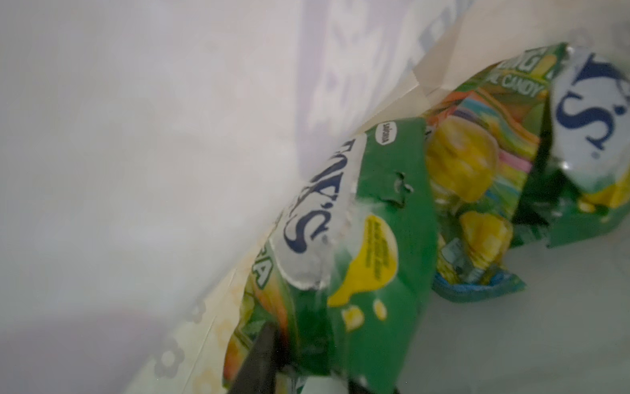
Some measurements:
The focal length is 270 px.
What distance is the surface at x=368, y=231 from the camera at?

about 8.5 cm

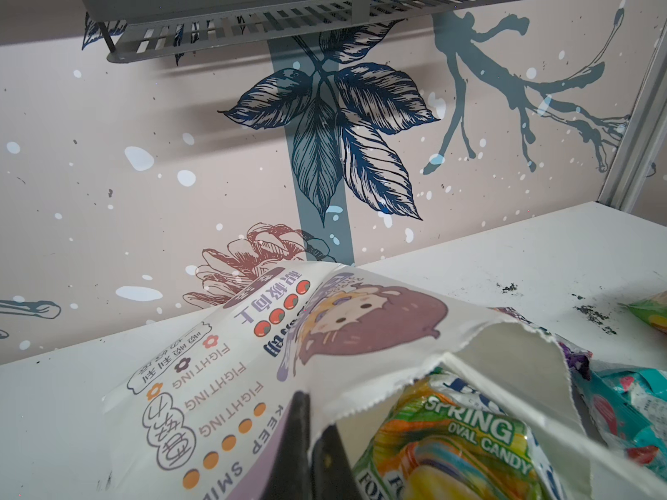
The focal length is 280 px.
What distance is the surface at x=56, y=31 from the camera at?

about 27.2 cm

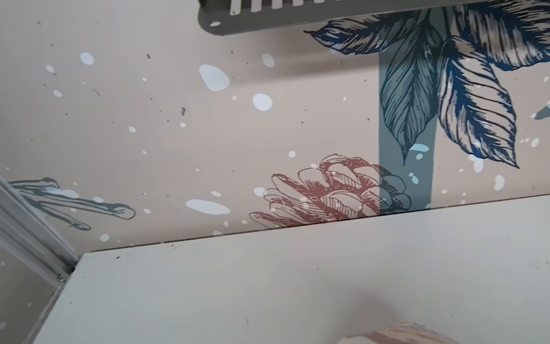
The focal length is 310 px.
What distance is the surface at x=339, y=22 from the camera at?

about 35.1 cm

